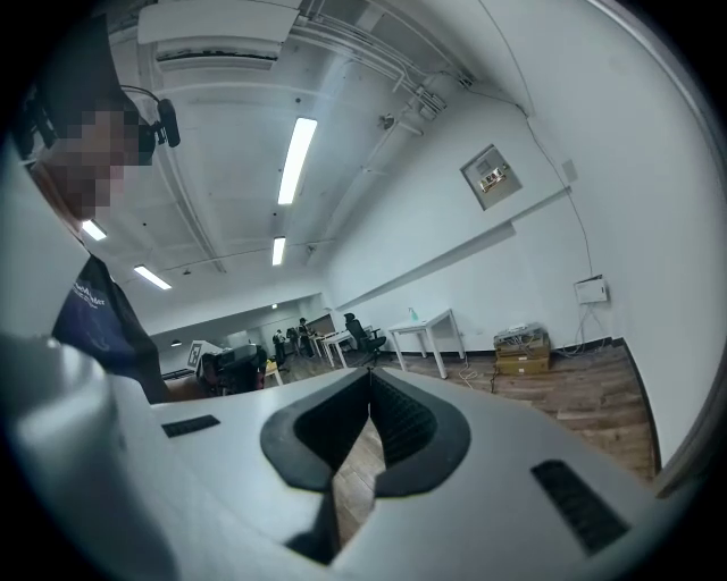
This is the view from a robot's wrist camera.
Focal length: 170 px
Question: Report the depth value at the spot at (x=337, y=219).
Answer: 3.44 m

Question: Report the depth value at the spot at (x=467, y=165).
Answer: 1.49 m

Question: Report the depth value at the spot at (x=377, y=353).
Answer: 3.61 m

